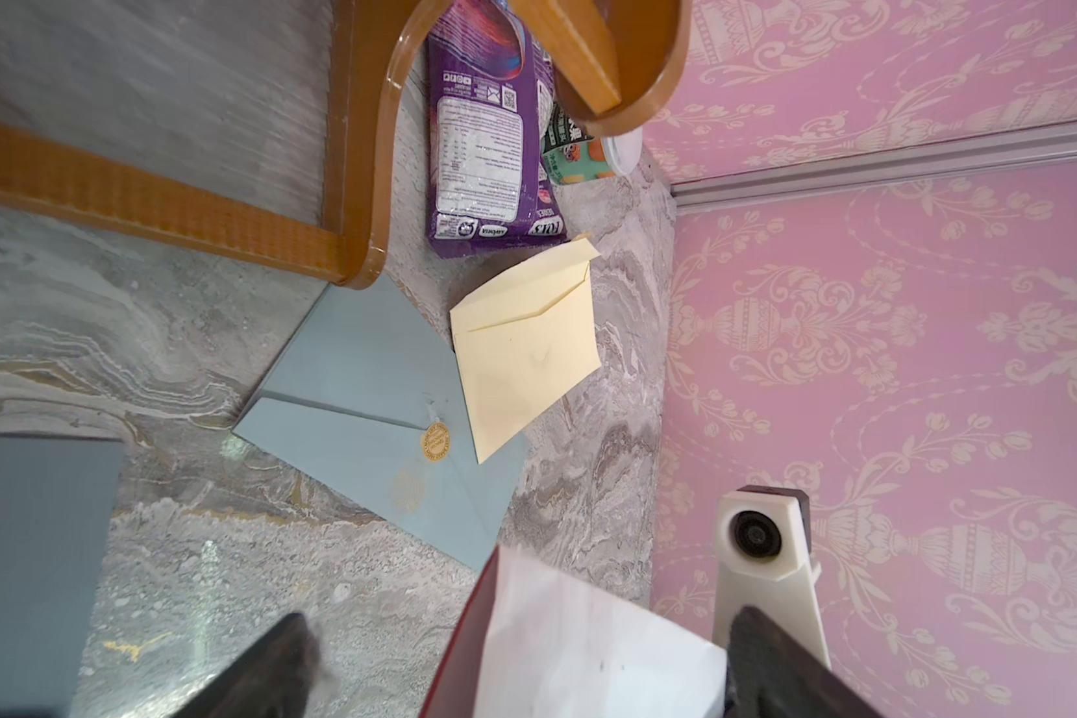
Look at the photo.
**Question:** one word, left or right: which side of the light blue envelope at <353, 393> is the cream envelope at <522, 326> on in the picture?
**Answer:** right

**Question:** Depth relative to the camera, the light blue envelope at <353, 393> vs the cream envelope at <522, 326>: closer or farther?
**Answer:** closer

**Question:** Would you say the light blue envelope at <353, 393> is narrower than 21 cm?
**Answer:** yes

